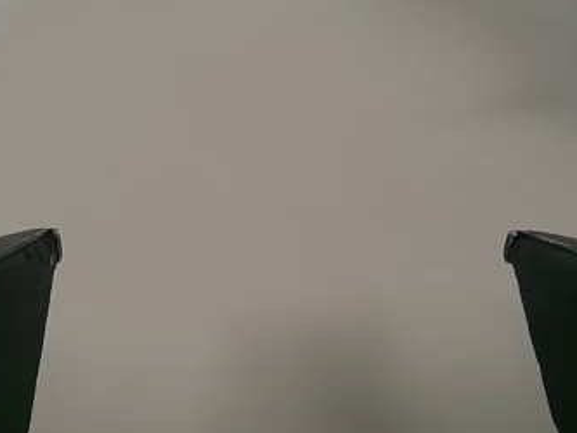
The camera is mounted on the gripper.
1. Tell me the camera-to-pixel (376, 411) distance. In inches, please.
About 5.0 inches.
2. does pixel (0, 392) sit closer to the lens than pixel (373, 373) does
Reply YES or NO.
YES.
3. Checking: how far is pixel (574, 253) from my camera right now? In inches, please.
About 3.5 inches.
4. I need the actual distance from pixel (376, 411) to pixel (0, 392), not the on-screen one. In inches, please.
About 2.9 inches.
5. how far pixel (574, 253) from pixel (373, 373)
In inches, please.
About 2.2 inches.
